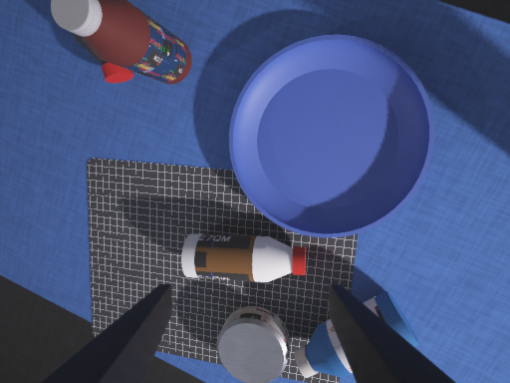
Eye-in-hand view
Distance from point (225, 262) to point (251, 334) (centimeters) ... 9
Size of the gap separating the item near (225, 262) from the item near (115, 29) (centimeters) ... 17
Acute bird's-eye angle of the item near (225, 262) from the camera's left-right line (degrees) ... 2
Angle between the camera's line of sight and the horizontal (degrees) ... 75
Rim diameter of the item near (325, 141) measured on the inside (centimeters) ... 19
